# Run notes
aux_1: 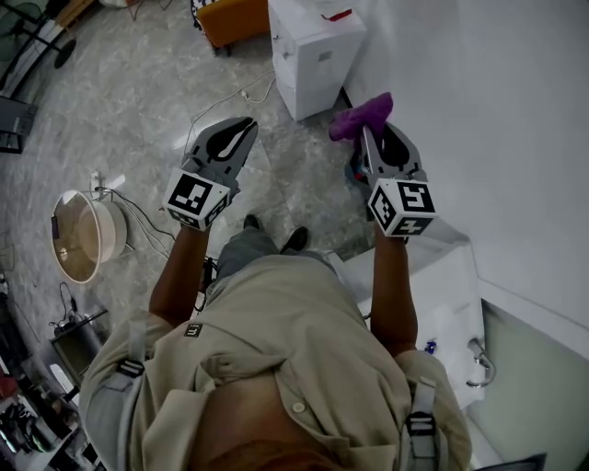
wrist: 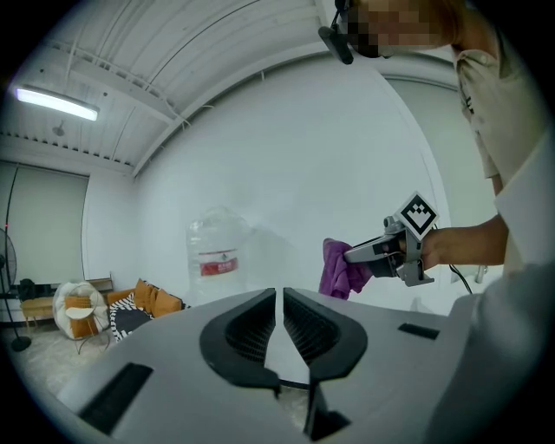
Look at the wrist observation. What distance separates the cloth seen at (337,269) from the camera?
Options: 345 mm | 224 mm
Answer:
224 mm
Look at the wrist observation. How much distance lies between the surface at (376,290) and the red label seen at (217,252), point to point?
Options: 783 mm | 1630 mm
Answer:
783 mm
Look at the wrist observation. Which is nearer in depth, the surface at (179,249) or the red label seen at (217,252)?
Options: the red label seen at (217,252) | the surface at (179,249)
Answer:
the red label seen at (217,252)
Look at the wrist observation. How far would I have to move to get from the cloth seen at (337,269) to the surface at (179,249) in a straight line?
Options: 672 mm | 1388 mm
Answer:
1388 mm
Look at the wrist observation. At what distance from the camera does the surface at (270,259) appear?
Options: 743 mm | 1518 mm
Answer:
743 mm
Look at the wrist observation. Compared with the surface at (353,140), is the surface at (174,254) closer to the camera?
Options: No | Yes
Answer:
No
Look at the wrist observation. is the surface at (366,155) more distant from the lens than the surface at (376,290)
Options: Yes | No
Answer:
Yes
